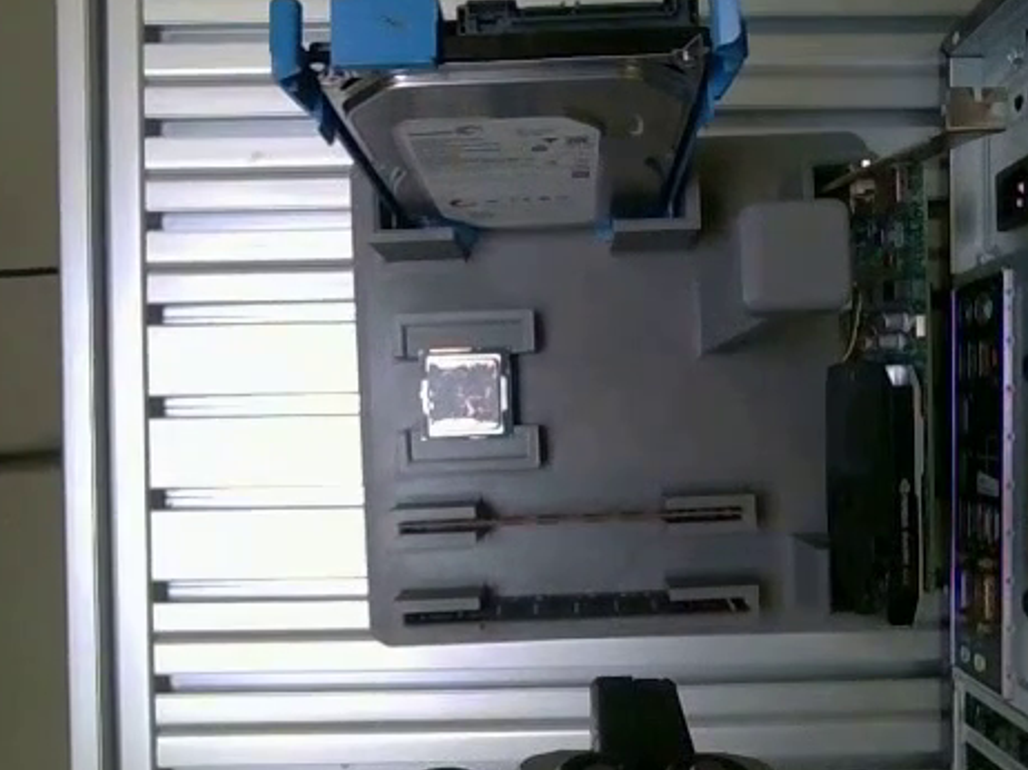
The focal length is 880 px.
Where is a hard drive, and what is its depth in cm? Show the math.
Pixel: (503, 125)
Edges: (311, 112), (711, 105)
Apparent span = sqrt((711 - 311)**2 + (112 - 105)**2) = 400 px
True span ~ 10.9 cm
Distance from the camera = focal length * true span / apparent span = 880 * 10.9 / 400 = 24.0 cm
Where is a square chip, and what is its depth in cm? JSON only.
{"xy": [463, 390], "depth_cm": 35.2}
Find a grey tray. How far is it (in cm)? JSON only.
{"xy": [597, 370], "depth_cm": 36.3}
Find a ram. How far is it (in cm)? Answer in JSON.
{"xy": [575, 515], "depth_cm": 36.2}
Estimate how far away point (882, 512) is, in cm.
30.1
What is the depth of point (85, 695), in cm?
36.6
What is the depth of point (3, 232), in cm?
114.3
